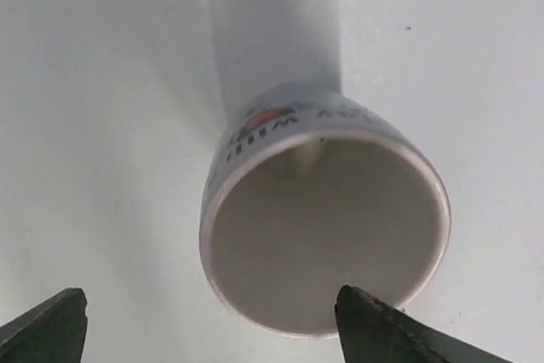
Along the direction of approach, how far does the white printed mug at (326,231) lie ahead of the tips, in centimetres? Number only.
2.9
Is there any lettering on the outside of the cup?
Yes, dark lettering.
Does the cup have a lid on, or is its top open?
It's open, with no lid.
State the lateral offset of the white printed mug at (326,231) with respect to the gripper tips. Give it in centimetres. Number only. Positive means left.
-4.4
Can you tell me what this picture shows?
A white cup with dark lettering and an orange-red design sits on a pale surface, with two dark gripper fingertips at the bottom edge of the view.
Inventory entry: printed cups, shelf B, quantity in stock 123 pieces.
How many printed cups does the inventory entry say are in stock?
123 pieces
